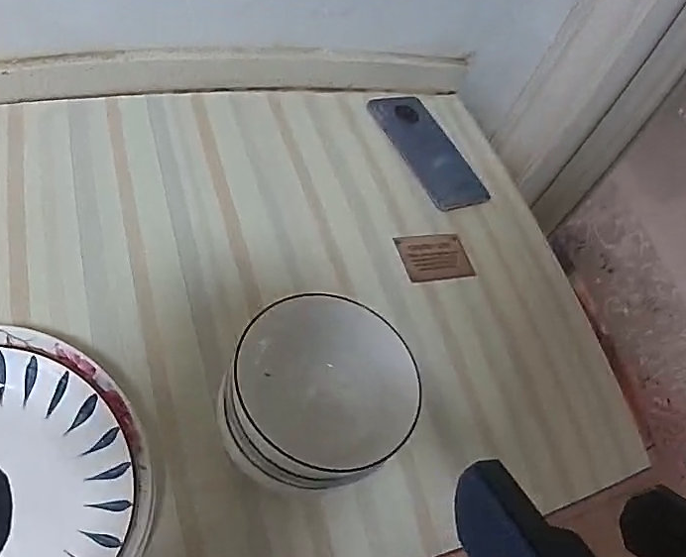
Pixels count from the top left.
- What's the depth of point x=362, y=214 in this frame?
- Depth: 0.564 meters.
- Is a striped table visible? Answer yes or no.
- Yes
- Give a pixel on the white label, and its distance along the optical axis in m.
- I can't answer that: there isn't a white label in the photo.
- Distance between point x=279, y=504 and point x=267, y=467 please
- That's roughly 0.064 meters.
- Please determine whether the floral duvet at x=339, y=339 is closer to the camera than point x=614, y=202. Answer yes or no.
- No floral duvet in view, so I can't say.
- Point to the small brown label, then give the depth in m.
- x=435, y=256, 0.567 meters
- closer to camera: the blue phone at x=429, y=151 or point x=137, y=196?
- point x=137, y=196
